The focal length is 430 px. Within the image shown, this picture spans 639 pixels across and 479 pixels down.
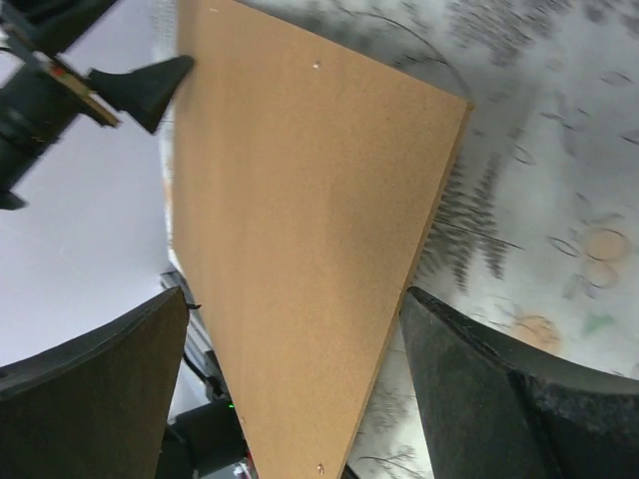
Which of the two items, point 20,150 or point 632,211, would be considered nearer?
point 632,211

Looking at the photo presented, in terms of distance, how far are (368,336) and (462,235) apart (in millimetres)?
58

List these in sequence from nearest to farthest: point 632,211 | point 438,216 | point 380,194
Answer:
1. point 632,211
2. point 380,194
3. point 438,216

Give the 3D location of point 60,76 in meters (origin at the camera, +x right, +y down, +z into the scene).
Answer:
(-0.191, -0.120, 0.306)

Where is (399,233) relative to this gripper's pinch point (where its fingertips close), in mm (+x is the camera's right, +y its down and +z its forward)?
(39, -22, 12)

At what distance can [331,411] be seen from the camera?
21.5cm

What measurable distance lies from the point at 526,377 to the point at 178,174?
0.458 m

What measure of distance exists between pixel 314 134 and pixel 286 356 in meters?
0.133

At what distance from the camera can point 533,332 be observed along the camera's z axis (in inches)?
6.51

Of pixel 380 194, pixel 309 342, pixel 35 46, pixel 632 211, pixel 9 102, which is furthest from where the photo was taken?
pixel 9 102

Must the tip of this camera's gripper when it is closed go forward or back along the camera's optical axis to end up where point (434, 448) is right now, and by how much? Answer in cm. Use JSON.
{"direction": "back", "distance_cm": 3.4}

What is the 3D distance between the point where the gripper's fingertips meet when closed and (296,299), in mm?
95

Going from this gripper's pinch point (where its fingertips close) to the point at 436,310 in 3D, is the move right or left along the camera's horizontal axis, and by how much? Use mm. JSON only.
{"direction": "right", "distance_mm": 41}

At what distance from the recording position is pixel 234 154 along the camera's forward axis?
0.317 m

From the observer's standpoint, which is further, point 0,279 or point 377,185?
point 0,279

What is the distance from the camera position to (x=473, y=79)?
6.59 inches

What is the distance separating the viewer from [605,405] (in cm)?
5.2

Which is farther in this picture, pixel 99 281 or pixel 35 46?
pixel 99 281

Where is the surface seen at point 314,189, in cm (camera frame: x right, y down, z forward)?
(-0.3, -2.5, 21.6)

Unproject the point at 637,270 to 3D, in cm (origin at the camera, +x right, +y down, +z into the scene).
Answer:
(9.6, 1.0, 13.5)

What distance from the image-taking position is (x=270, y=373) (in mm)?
290

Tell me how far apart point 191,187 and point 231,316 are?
15.4 centimetres

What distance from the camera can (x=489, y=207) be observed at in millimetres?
171

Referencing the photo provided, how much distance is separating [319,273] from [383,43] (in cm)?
11.3

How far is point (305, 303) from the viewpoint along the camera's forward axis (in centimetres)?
23.3

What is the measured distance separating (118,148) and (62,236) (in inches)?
5.51

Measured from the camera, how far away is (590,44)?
135mm
